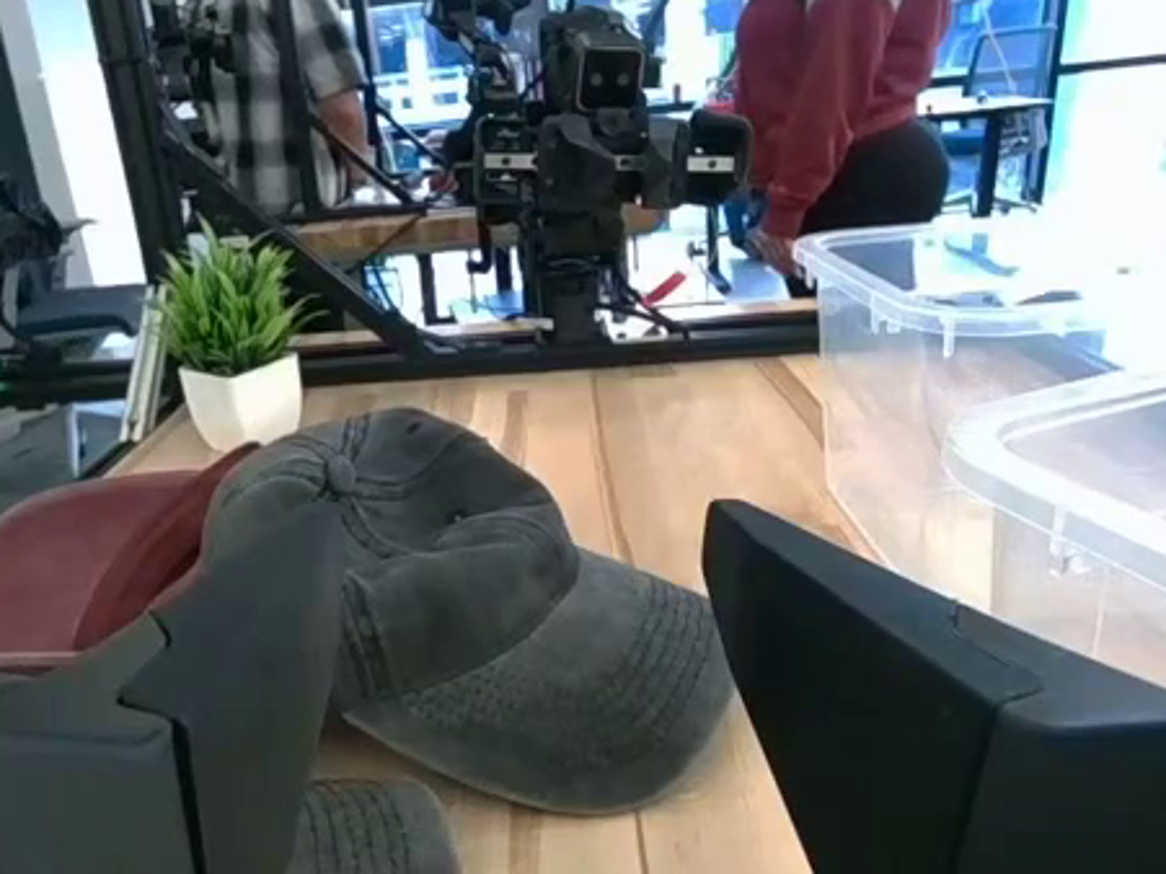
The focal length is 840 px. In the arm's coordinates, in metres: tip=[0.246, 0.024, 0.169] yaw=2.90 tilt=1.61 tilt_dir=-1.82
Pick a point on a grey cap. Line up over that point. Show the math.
Grey cap: pixel (443, 577)
Where the gripper would land: below the image
Offset right in the image ~ -0.032 m
Offset up in the image ~ 0.181 m
Image right, in the arm's axes = (cos(yaw), sin(yaw)) = (cos(2.90), sin(2.90)) = (-0.971, 0.239)
Image up, in the arm's axes = (-sin(yaw), cos(yaw)) = (-0.239, -0.971)
Move = offset right * image right + offset up * image up = -0.032 * (-0.971, 0.239) + 0.181 * (-0.239, -0.971) = (-0.012, -0.183) m
New position = tip + move = (0.246, 0.024) + (-0.012, -0.183) = (0.234, -0.159) m
Length of the move = sqrt((-0.012)**2 + (-0.183)**2) = 0.183 m
Lined up before moving (within 0.02 m)? 0.183 >= 0.02, so no
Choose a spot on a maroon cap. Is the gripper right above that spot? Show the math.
Maroon cap: pixel (65, 564)
Where the gripper would land: below the image
Offset right in the image ~ -0.247 m
Offset up in the image ~ 0.306 m
Image right, in the arm's axes = (cos(yaw), sin(yaw)) = (cos(2.90), sin(2.90)) = (-0.971, 0.239)
Image up, in the arm's axes = (-sin(yaw), cos(yaw)) = (-0.239, -0.971)
Move = offset right * image right + offset up * image up = -0.247 * (-0.971, 0.239) + 0.306 * (-0.239, -0.971) = (0.167, -0.356) m
New position = tip + move = (0.246, 0.024) + (0.167, -0.356) = (0.413, -0.332) m
Length of the move = sqrt(0.167**2 + (-0.356)**2) = 0.393 m
Lined up (within 0.02 m)? 0.393 >= 0.02, so no
